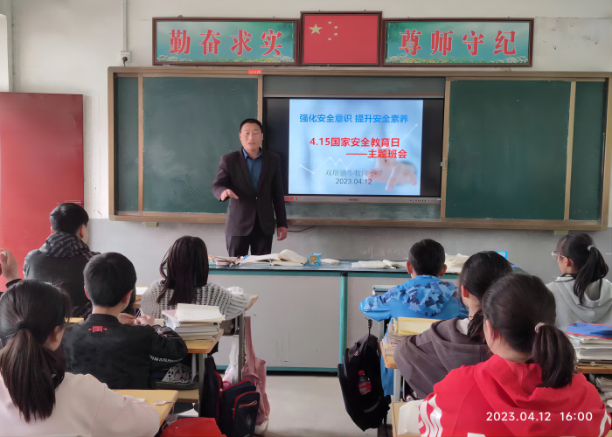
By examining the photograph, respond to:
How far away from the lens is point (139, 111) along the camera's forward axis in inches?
161

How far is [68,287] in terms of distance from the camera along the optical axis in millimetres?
2289

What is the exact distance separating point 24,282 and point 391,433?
5.76ft

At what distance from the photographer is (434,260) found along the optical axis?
6.94 ft

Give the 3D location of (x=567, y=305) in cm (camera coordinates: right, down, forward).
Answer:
(106, 35, 204)

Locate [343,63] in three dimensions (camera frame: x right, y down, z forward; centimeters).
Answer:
(30, -124, 404)

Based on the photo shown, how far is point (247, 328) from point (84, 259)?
0.84 metres

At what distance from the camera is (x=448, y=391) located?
3.38 feet

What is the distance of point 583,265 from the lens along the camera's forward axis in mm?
2066

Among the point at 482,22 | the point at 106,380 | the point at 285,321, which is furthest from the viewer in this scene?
the point at 482,22

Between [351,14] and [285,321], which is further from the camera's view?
[351,14]

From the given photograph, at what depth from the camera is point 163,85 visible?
4.06m

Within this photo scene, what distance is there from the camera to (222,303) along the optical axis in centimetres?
208

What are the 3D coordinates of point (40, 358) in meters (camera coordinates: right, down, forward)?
(-0.54, 0.29, 1.03)

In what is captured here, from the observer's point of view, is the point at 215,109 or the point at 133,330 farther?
the point at 215,109

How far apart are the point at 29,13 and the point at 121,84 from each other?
1015 mm

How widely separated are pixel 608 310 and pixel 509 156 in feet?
7.17

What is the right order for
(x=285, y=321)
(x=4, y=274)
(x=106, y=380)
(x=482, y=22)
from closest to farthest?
1. (x=106, y=380)
2. (x=4, y=274)
3. (x=285, y=321)
4. (x=482, y=22)

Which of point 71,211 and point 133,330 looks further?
point 71,211

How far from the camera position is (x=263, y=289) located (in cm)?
308

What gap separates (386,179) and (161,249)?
200 centimetres

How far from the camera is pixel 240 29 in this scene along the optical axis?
4051 mm

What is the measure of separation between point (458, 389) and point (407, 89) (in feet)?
10.8
